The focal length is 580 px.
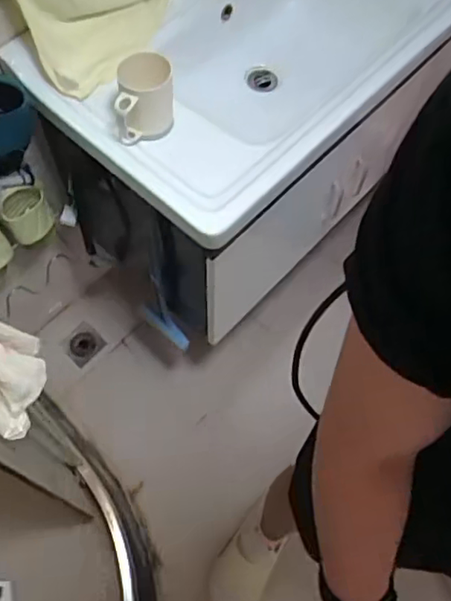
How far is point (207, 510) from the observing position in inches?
55.92

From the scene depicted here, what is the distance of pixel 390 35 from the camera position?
1.090 meters

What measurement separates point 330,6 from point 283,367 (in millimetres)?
814

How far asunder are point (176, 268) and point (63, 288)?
14.80 inches

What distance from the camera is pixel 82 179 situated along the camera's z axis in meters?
1.186

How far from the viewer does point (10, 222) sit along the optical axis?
41.11 inches

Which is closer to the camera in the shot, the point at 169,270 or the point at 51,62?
the point at 51,62

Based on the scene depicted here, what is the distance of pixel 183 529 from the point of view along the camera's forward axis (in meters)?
1.401

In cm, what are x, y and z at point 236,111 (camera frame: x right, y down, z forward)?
(2.0, -35.0, 105.0)

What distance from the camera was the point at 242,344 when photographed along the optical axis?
1461mm

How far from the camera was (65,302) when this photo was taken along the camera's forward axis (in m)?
1.527

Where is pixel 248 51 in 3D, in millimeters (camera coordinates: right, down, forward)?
(42, -462, 1040)

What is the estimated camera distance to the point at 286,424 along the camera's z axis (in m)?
1.463

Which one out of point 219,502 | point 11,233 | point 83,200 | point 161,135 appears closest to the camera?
point 161,135

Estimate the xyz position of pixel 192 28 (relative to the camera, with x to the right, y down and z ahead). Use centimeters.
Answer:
(-5.7, -46.9, 95.8)

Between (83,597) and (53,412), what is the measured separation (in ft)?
1.296

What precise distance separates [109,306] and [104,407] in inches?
12.80

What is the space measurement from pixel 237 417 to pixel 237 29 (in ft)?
2.906

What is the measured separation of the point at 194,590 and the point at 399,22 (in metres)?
1.272

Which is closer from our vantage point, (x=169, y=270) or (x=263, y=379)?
(x=169, y=270)

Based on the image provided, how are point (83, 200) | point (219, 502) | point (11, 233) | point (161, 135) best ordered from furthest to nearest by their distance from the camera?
1. point (219, 502)
2. point (83, 200)
3. point (11, 233)
4. point (161, 135)

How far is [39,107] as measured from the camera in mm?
883

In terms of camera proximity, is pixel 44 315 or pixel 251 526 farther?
pixel 44 315
